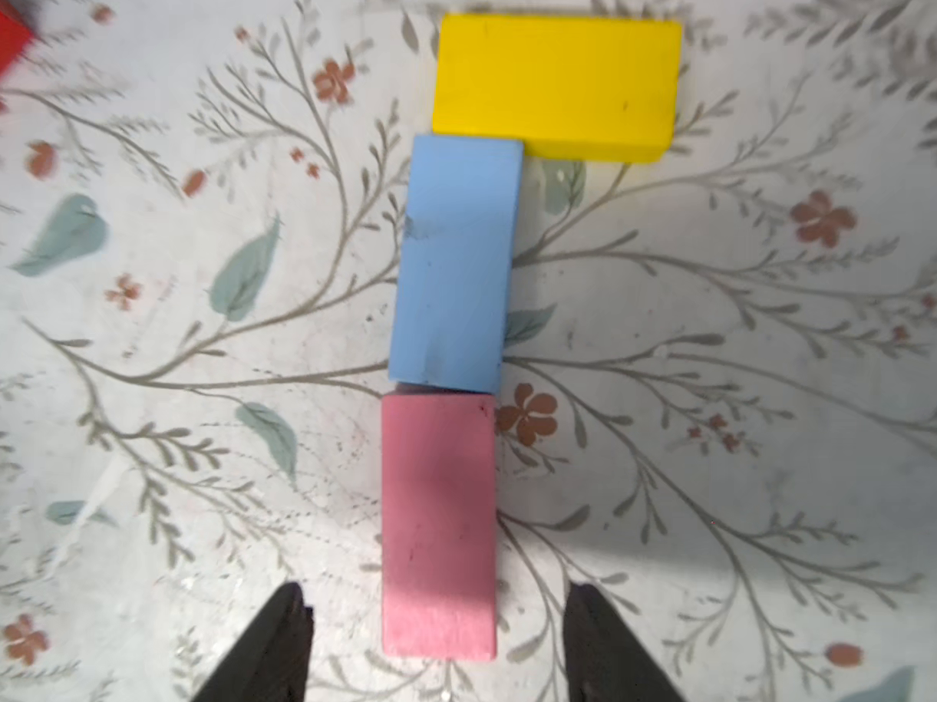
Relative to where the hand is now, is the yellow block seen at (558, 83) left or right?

Right

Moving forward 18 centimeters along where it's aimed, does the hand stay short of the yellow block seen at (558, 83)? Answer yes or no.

No

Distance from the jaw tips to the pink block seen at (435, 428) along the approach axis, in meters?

0.042 meters

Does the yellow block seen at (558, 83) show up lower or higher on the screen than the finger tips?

Higher

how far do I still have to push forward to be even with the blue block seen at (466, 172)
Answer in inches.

2.8 inches

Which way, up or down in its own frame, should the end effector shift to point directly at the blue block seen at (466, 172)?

Up

